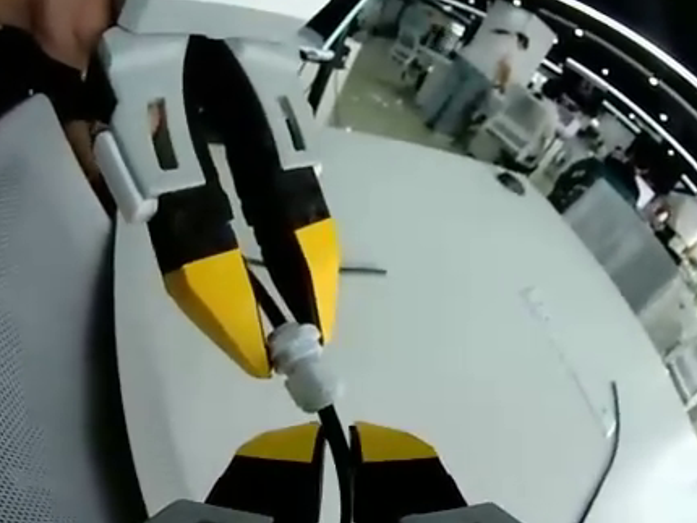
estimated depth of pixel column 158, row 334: 25 centimetres
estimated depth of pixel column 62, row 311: 20 centimetres
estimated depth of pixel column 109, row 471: 17 centimetres
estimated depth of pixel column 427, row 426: 30 centimetres
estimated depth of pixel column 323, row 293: 13 centimetres
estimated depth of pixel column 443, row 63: 342 centimetres
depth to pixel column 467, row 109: 321 centimetres
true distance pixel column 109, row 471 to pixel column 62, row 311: 13 centimetres
